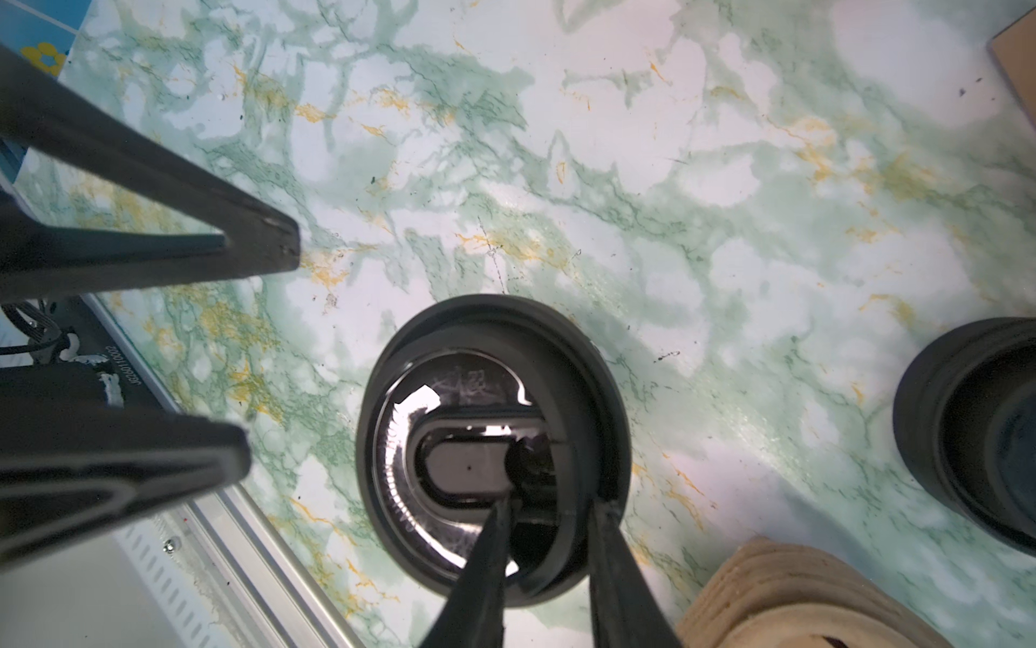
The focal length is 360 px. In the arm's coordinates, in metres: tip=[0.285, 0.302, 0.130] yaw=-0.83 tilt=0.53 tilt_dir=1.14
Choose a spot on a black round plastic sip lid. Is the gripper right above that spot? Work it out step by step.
Black round plastic sip lid: pixel (494, 414)
Going straight down, the gripper lands at: (543, 520)
Offset right in the image ~ -0.012 m
Offset up in the image ~ 0.026 m
Image right, in the arm's axes = (cos(yaw), sin(yaw)) = (cos(-0.83), sin(-0.83)) = (0.675, -0.738)
Image up, in the arm's axes = (-sin(yaw), cos(yaw)) = (0.738, 0.675)
Move = offset right * image right + offset up * image up = -0.012 * (0.675, -0.738) + 0.026 * (0.738, 0.675) = (0.011, 0.026) m
Target = tip + move = (0.285, 0.302) + (0.011, 0.026) = (0.296, 0.328) m
Length of the move = sqrt(0.011**2 + 0.026**2) = 0.028 m
Lined up (within 0.02 m)? 0.028 >= 0.02, so no
